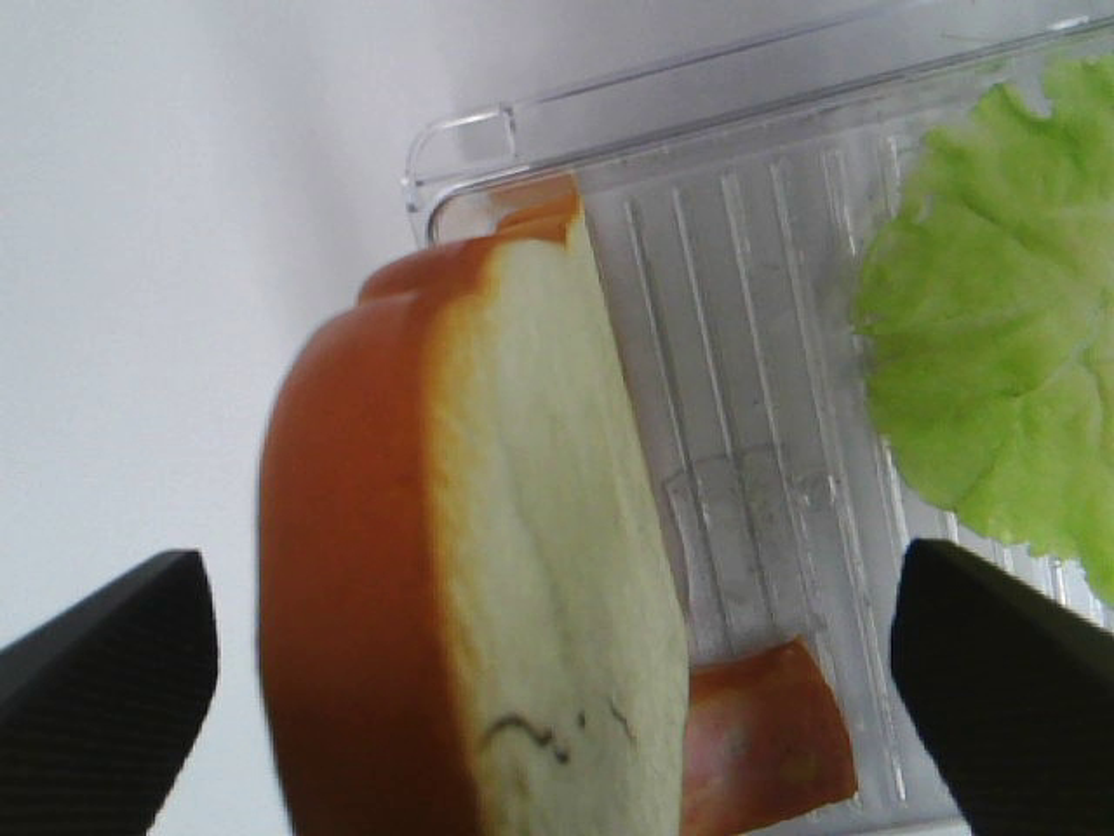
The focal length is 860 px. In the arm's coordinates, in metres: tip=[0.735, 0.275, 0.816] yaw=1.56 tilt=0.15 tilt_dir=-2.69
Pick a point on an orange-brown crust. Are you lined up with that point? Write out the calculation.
Orange-brown crust: at (354, 662)
Spot straight below the gripper: (553, 605)
Error right in the picture ≈ -0.015 m
Error up in the picture ≈ 0.019 m, ignoring height (the point only appears below the landing spot because of the viewpoint)
Picture right, in the arm's axes = (cos(yaw), sin(yaw)) = (cos(1.56), sin(1.56)) = (0.011, 1.000)
Picture up, in the arm's axes = (-sin(yaw), cos(yaw)) = (-1.000, 0.011)
Move = error right * picture right + error up * picture up = -0.015 * (0.011, 1.000) + 0.019 * (-1.000, 0.011) = (-0.019, -0.015) m
Target = tip + move = (0.735, 0.275) + (-0.019, -0.015) = (0.716, 0.260) m
Distance to move = sqrt((-0.019)^2 + (-0.015)^2) = 0.024 m
Lined up (within 0.02 m)? 0.024 >= 0.02, so no
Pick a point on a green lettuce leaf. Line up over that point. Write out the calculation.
Green lettuce leaf: at (984, 303)
Spot straight below the gripper: (553, 605)
Error right in the picture ≈ 0.084 m
Error up in the picture ≈ 0.035 m
Picture right, in the arm's axes = (cos(yaw), sin(yaw)) = (cos(1.56), sin(1.56)) = (0.011, 1.000)
Picture up, in the arm's axes = (-sin(yaw), cos(yaw)) = (-1.000, 0.011)
Move = error right * picture right + error up * picture up = 0.084 * (0.011, 1.000) + 0.035 * (-1.000, 0.011) = (-0.034, 0.084) m
Target = tip + move = (0.735, 0.275) + (-0.034, 0.084) = (0.701, 0.359) m
Distance to move = sqrt((-0.034)^2 + 0.084^2) = 0.091 m
Lined up before the move (within 0.02 m)? 0.091 >= 0.02, so no
